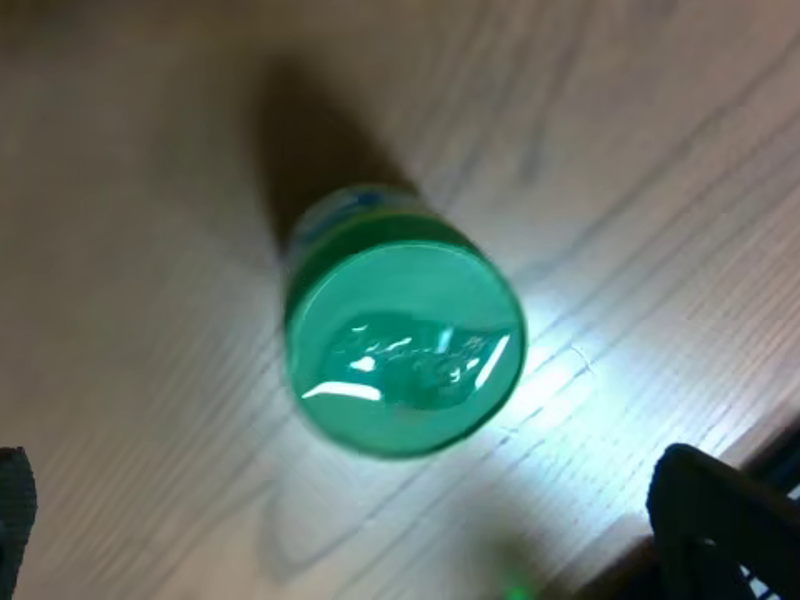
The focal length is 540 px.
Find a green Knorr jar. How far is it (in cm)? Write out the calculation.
Pixel: (404, 317)
Edge pixels: (285, 321), (524, 321)
Apparent span = 524 - 285 = 239 px
Actual span ≈ 6.2 cm
Distance = focal length · actual span / apparent span = 540 · 6.2 / 239 = 14.0 cm
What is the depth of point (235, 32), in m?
0.184
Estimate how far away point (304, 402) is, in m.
0.145
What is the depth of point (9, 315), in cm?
21.2
